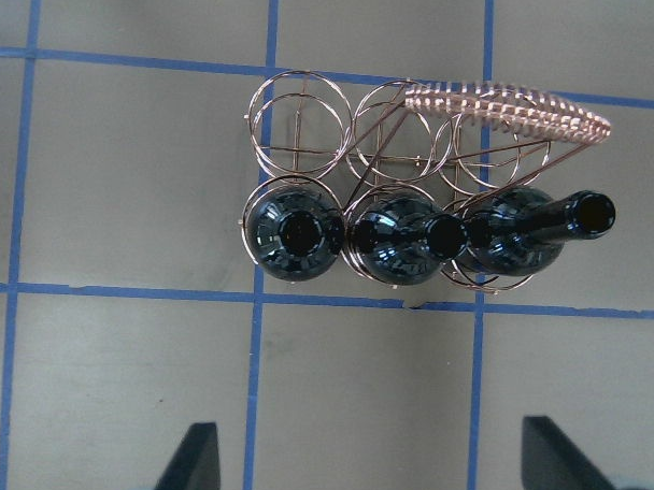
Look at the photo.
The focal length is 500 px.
Question: Let me know the depth of the surface at (79,459). I need it in m. No need to be exact. Number only.
Answer: 0.50

Question: Judging from the image, how far is the surface at (583,302) from the surface at (158,41), in m? No need to be exact. Number only.
Answer: 0.54

Question: How far off is the surface at (186,210) from the surface at (211,484), in m? No need to be exact. Number only.
Answer: 0.41

Question: Distance, the surface at (529,305) to the surface at (602,401), in m? No need to be exact. Number only.
Answer: 0.14

Question: Is the surface at (602,401) less than 1 metre away from where the picture was taken? Return a boolean.
Answer: true

Question: From where this photo was taken, how far away is the surface at (186,210), in m? No need to be exact. Number only.
Answer: 0.52

